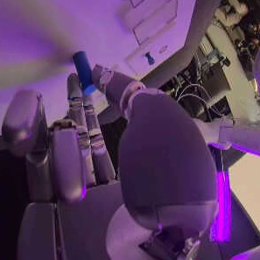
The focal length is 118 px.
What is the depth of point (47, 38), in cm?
9.3
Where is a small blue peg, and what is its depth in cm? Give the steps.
Position in the image: (82, 70)
Edges: (77, 51), (91, 92)
Size in pixels = √((91 − 77)² + (92 − 51)²) = 43 px
True size ≈ 4.3 cm
Depth = focal length × true size / size in pixels = 118 × 4.3 / 43 = 11.8 cm
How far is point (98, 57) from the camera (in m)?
0.165
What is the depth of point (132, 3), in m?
0.100
